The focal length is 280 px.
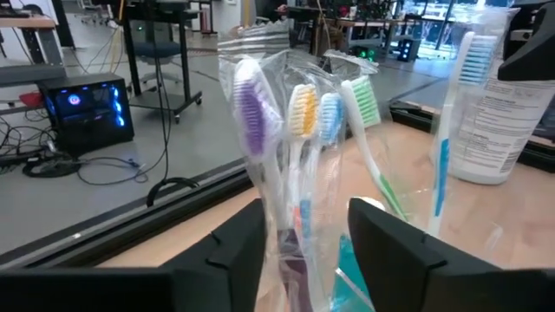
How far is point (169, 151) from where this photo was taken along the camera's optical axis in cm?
210.1

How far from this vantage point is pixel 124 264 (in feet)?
0.747

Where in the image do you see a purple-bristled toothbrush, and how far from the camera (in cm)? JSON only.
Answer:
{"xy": [250, 113], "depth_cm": 11.4}

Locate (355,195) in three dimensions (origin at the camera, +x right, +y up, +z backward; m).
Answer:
(0.092, -0.044, -0.338)

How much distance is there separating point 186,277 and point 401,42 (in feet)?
19.369

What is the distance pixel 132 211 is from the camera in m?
1.496

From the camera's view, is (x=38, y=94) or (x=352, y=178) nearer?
(x=352, y=178)

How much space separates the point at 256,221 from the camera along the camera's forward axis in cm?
8.4

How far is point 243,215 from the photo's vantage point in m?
0.088

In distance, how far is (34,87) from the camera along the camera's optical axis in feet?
6.619

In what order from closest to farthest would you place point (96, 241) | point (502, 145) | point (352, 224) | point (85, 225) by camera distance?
point (352, 224)
point (96, 241)
point (502, 145)
point (85, 225)

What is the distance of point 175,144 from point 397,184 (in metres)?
2.083

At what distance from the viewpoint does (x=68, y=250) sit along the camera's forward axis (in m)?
0.217

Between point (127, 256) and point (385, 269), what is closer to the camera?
point (385, 269)

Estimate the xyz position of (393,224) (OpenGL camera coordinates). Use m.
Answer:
(0.032, -0.019, -0.080)

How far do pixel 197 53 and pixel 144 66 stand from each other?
1900 millimetres

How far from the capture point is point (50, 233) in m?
1.329

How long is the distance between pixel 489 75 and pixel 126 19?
103.14 inches
